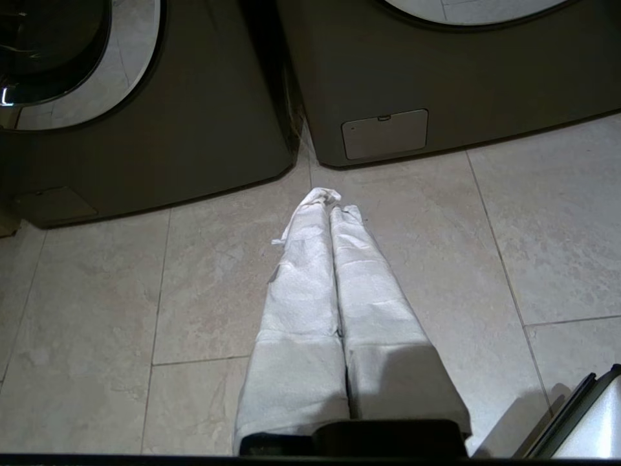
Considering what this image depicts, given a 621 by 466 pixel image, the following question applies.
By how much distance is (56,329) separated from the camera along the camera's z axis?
0.882 metres

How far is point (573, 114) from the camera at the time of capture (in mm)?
858

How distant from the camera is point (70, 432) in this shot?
0.768 m

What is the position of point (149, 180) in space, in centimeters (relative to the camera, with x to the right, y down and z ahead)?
(-34.4, -11.3, 88.5)

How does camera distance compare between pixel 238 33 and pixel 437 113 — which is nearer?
pixel 238 33

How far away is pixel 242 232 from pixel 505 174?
55.6 centimetres

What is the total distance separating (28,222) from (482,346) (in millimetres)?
1093

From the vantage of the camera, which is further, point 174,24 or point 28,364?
point 28,364

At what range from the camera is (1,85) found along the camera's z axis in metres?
0.655

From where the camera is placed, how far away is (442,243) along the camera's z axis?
81.7 cm

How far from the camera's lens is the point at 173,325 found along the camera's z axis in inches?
33.02

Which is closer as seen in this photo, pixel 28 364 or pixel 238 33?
pixel 238 33

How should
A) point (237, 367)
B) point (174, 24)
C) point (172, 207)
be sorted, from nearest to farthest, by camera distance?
point (174, 24) → point (237, 367) → point (172, 207)

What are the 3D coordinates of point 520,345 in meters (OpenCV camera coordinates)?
(0.345, 0.184, 0.705)

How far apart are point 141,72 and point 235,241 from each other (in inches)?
15.22

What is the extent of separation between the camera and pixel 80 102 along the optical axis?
2.232ft

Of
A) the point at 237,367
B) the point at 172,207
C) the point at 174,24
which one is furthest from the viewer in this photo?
the point at 172,207

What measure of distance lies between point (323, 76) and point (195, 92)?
22.1 cm

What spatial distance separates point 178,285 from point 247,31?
1.687 ft

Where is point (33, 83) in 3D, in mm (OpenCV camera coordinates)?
(-451, -244, 663)

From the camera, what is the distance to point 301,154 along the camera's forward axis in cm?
99.2

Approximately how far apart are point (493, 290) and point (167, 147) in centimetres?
66.2

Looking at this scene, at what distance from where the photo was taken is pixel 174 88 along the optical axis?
0.701m
